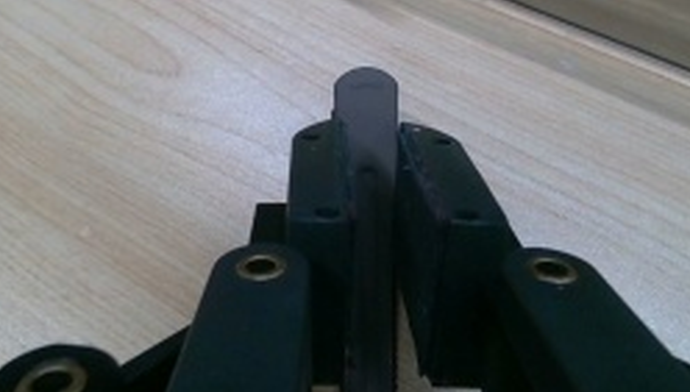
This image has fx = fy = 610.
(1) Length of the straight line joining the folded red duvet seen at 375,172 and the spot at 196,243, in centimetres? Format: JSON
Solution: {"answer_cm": null}
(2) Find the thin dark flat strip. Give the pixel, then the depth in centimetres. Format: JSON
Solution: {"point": [365, 98], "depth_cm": 10.4}
